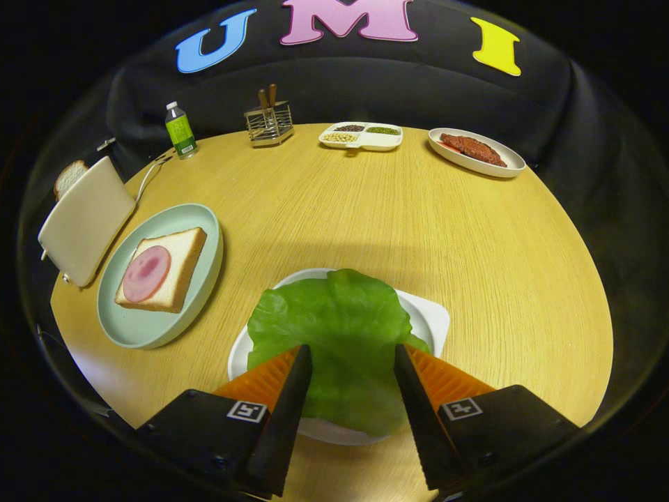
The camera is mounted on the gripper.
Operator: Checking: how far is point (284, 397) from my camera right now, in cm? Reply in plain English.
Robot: Point (284, 397) has a depth from the camera of 8.2 cm.
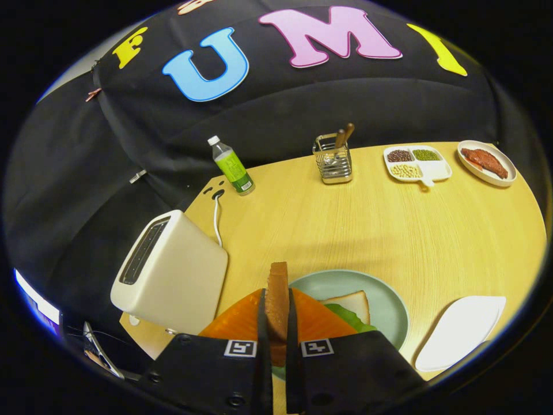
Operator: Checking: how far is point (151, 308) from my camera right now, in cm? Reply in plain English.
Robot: Point (151, 308) has a depth from the camera of 16.8 cm.
